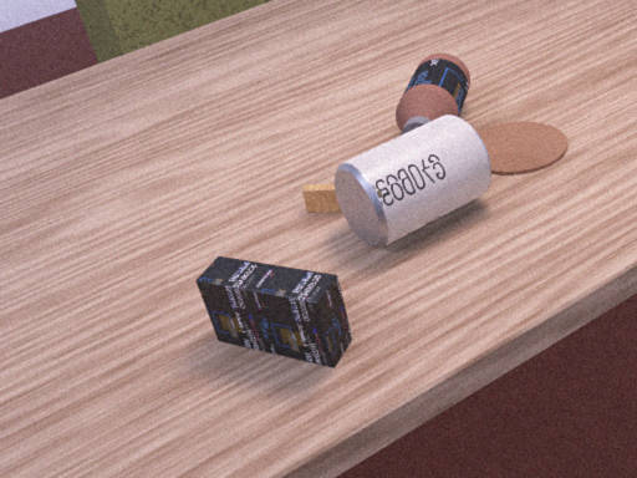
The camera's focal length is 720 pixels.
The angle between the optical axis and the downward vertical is 57°.
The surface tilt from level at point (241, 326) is 90°.
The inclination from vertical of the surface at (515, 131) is 90°.
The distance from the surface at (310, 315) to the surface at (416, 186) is 0.149 meters.
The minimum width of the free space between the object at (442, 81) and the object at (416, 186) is 0.027 meters.
